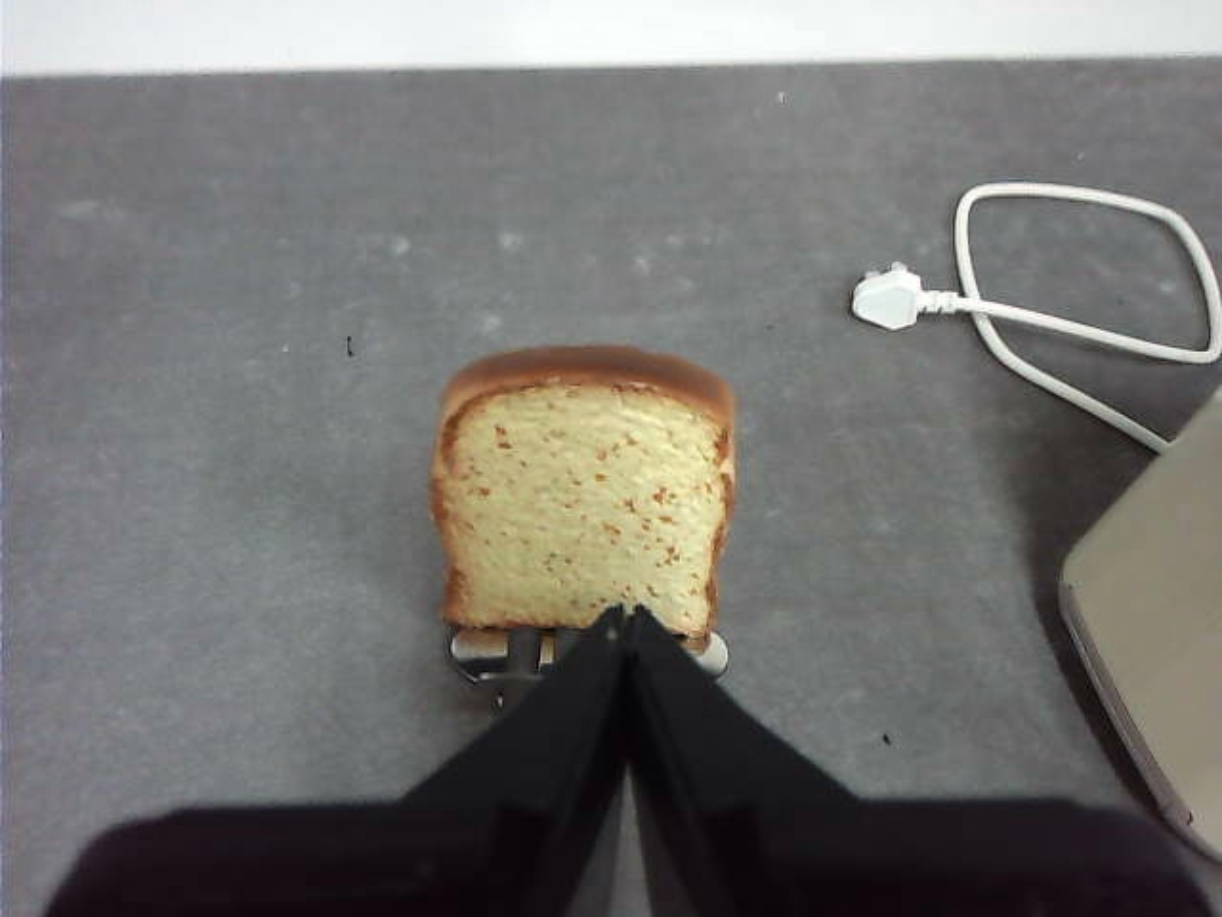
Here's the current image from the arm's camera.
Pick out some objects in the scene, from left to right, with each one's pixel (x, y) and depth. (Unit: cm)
1. silver metal object: [508, 663], 35.9 cm
2. bread slice: [569, 484], 30.4 cm
3. white power cord: [892, 298], 49.7 cm
4. beige plastic appliance: [1140, 595], 32.8 cm

